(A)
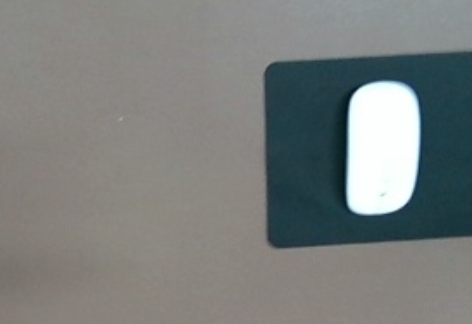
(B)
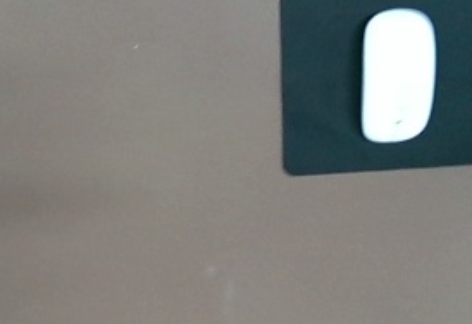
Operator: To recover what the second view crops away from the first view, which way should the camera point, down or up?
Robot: Up
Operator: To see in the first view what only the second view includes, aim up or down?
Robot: Down
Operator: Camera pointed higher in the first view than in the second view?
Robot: Yes
